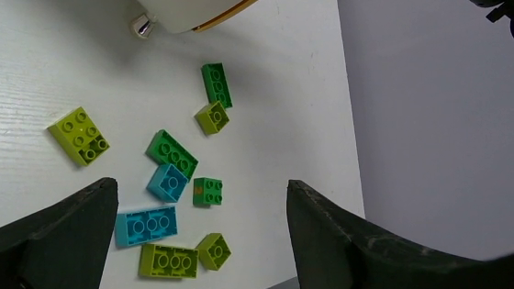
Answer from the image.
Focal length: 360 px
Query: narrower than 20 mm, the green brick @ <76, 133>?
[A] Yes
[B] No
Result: [B]
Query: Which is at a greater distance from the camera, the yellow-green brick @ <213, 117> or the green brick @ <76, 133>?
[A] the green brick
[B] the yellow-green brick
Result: [B]
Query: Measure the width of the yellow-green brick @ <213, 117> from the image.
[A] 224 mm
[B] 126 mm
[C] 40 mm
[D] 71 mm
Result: [C]
